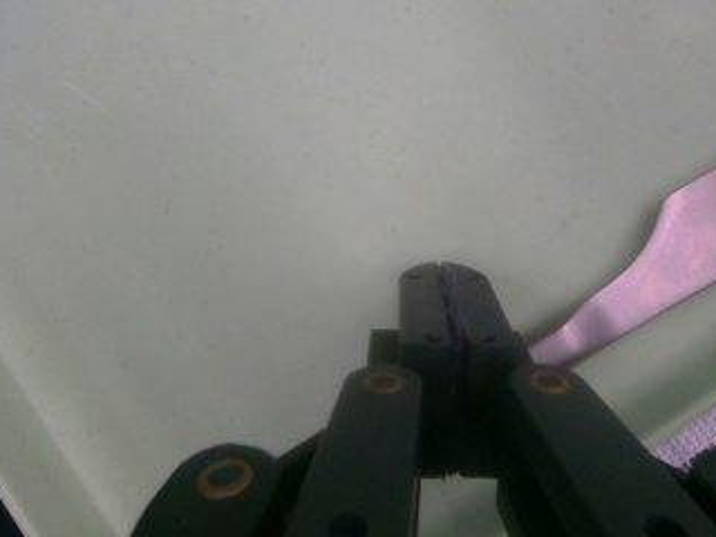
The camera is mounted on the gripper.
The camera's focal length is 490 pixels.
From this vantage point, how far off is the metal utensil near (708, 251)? 3.9 inches
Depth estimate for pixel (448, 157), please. 4.4 inches
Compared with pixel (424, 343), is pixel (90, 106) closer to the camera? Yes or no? no
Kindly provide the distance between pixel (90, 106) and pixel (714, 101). 5.9 inches
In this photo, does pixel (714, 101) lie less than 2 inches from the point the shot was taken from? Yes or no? no
